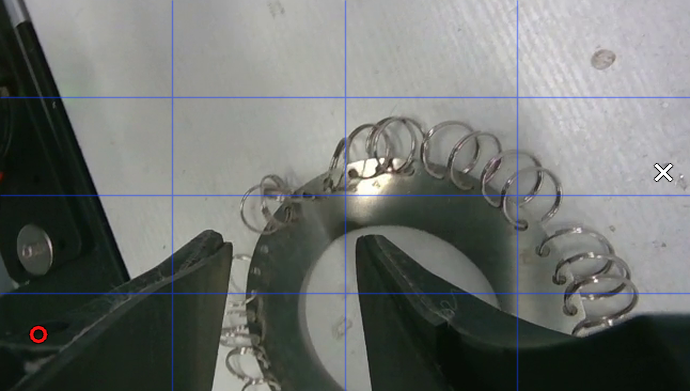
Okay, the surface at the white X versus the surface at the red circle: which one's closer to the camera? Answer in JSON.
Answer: {"answer": "surface at the red circle"}
